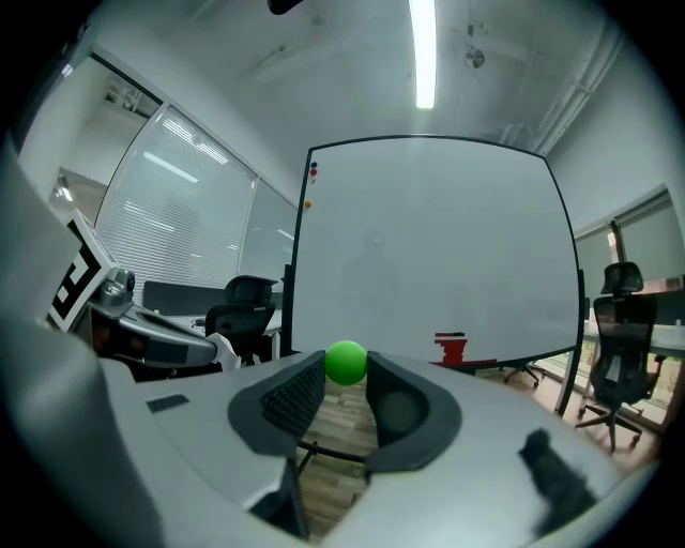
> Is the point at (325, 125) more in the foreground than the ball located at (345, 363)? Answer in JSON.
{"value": false}
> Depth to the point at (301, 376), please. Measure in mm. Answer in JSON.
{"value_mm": 78}
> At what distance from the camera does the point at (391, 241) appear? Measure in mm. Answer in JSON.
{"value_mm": 504}
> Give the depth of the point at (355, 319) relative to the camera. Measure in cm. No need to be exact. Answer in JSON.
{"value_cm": 50}
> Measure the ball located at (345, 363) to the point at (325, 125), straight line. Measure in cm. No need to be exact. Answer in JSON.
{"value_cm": 326}
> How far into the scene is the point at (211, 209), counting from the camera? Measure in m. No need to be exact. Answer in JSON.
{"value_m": 1.22}
